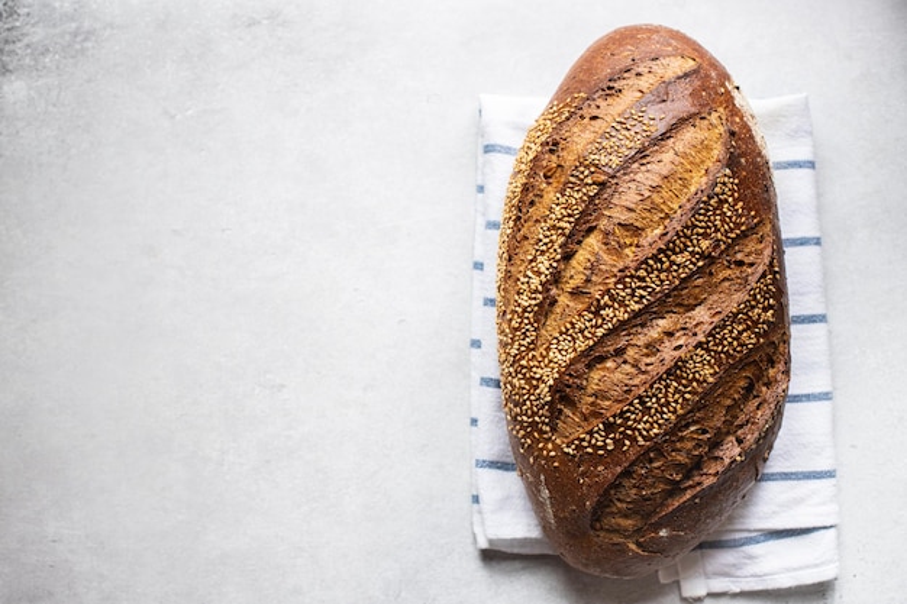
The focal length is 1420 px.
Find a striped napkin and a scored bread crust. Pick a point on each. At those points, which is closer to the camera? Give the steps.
Striped napkin: at (800, 448), depth ≈ 80.1 cm
Scored bread crust: at (641, 304), depth ≈ 72.4 cm
Depths: 72.4 < 80.1
Closer: scored bread crust
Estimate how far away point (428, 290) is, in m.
0.834
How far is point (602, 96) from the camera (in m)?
0.748
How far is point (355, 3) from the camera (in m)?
0.852
